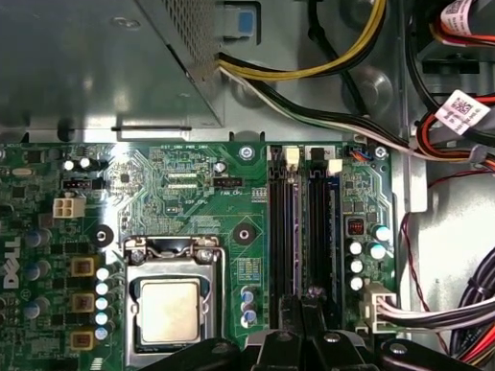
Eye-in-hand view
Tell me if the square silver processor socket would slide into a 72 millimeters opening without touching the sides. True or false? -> true
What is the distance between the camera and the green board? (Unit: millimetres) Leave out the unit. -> 203
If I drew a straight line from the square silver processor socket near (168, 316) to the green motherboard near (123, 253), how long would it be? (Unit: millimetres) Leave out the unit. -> 40
